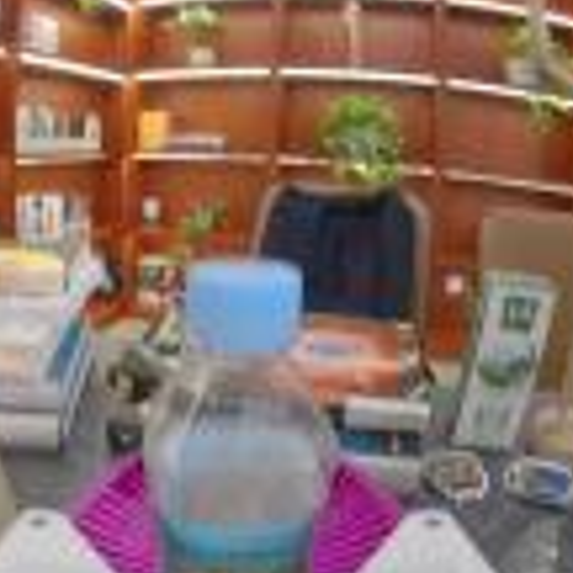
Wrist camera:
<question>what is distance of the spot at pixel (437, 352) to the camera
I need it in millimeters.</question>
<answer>2096mm</answer>
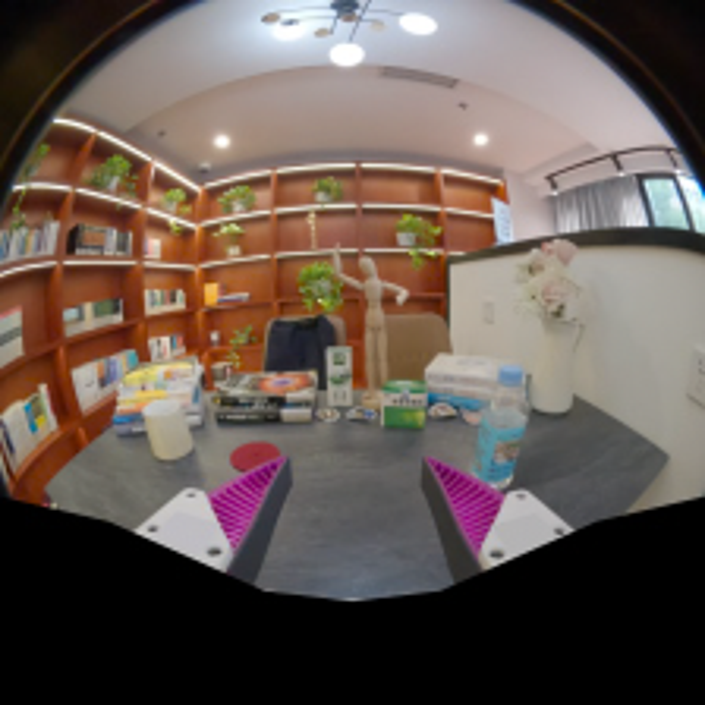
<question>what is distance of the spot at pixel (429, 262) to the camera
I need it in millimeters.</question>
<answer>2545mm</answer>
